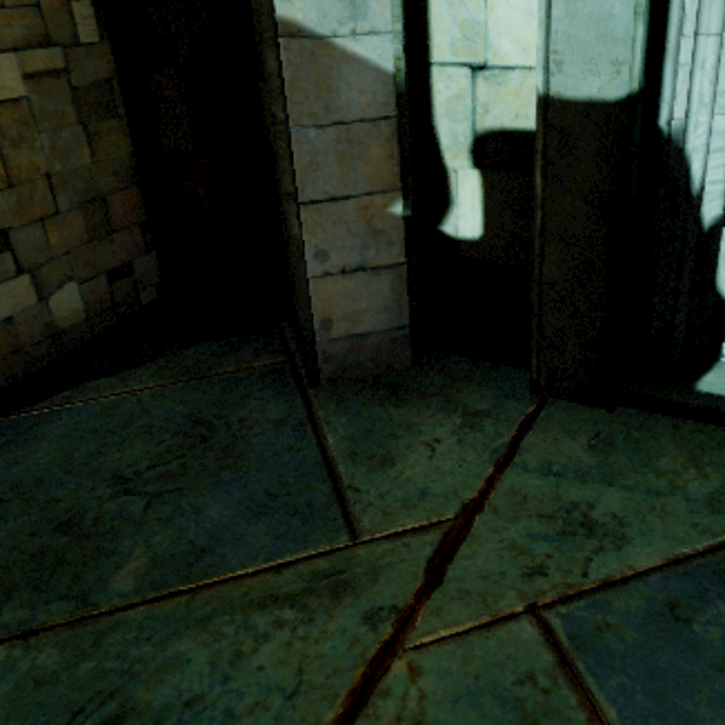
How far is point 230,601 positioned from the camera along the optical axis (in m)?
3.56

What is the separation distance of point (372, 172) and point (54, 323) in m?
2.88

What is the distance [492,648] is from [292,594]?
0.99 m

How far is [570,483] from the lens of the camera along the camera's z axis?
4044 mm

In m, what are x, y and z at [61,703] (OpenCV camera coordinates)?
(-1.24, 1.40, 3.17)

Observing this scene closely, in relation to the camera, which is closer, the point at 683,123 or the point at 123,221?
the point at 683,123

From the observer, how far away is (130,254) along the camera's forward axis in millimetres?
6234

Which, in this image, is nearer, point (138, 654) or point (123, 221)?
point (138, 654)

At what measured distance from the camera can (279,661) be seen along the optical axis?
3.23 m

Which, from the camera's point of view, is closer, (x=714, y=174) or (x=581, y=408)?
(x=714, y=174)

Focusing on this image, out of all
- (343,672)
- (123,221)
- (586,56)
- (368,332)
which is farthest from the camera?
(123,221)

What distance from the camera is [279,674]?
3175 mm

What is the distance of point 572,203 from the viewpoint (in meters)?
4.12

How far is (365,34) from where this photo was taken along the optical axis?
4189 millimetres

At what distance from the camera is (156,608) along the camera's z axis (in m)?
3.57

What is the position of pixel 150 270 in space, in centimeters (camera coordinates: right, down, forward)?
(-187, -85, 647)

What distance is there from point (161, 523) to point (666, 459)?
9.58 feet

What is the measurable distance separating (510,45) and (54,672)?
4064mm

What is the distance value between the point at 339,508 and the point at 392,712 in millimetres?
1276

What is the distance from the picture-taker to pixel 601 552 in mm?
3576

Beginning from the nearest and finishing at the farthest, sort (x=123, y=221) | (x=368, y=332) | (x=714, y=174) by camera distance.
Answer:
1. (x=714, y=174)
2. (x=368, y=332)
3. (x=123, y=221)

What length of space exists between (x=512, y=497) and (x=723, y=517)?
1.11 metres

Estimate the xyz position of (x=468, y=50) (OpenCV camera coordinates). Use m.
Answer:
(0.68, -1.98, 4.31)
